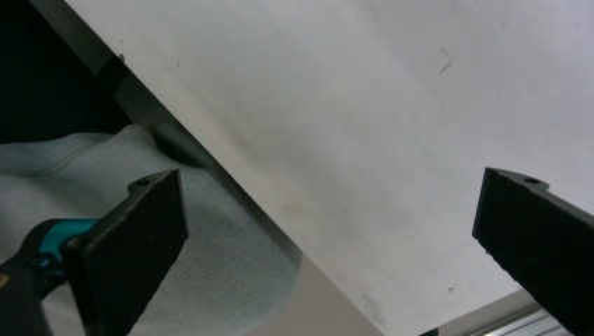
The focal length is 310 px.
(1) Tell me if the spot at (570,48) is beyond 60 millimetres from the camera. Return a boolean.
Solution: true
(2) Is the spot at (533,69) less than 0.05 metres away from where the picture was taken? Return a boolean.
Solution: false
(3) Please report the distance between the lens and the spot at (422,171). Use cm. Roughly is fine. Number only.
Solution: 13
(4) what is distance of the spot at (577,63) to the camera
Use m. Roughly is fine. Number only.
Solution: 0.11
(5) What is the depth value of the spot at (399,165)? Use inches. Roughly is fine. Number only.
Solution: 5
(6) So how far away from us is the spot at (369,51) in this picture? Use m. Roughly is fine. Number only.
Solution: 0.12
